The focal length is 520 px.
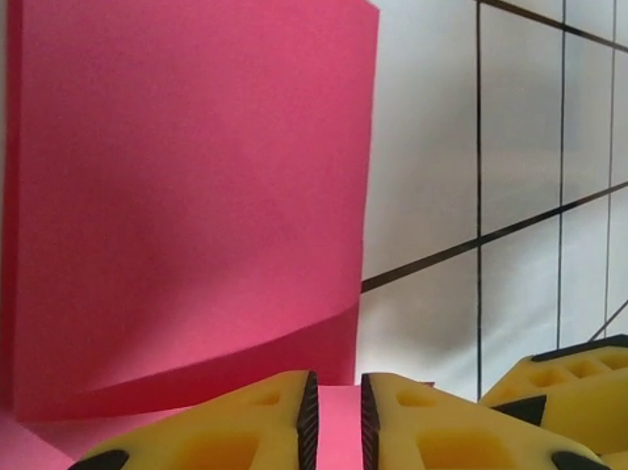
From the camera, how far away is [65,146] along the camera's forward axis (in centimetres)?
9.6

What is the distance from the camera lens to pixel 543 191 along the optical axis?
266mm

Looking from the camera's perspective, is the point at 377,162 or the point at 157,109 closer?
the point at 157,109

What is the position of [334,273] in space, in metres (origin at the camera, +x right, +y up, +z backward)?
(0.006, -0.011, -0.153)

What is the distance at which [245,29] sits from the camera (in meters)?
0.121

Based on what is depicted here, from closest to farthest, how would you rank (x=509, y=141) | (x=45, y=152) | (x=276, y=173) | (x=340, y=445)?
(x=45, y=152) → (x=276, y=173) → (x=340, y=445) → (x=509, y=141)

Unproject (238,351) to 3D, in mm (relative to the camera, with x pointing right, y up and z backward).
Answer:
(-19, -29, -131)

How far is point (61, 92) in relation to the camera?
9.4 centimetres

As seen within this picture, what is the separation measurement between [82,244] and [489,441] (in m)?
0.079

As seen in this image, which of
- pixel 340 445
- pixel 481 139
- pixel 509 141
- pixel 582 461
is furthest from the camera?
pixel 509 141

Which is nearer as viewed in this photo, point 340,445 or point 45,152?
point 45,152

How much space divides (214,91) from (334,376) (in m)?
0.090

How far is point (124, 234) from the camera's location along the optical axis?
0.348 feet

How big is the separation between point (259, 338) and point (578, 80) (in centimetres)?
25.9

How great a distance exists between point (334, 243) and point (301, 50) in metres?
0.055

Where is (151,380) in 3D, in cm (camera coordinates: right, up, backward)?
(-3.5, -3.1, -11.4)

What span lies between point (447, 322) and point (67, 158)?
0.507ft

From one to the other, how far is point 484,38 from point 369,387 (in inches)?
6.73

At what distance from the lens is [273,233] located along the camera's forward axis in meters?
0.135

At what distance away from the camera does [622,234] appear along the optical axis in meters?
0.393

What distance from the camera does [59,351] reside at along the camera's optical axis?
0.100m

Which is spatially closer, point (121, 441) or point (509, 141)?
point (121, 441)

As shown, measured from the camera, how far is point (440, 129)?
0.188 metres
